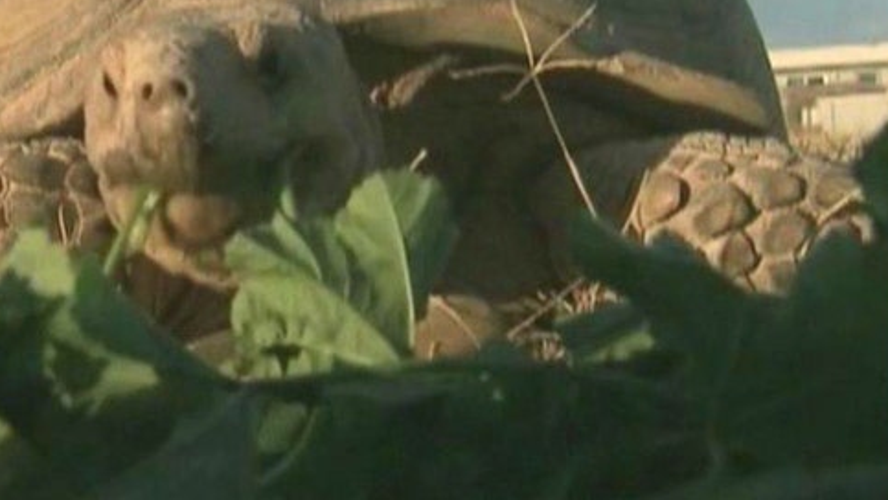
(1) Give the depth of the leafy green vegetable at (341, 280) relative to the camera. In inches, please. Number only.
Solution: 44.6
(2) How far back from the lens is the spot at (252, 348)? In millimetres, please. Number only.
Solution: 1146
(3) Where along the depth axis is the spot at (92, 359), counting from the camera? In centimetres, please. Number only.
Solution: 106.7
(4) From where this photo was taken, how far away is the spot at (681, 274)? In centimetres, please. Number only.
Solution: 104.3
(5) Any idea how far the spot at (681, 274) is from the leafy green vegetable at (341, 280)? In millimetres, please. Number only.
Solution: 130
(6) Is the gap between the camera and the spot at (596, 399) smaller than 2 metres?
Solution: yes
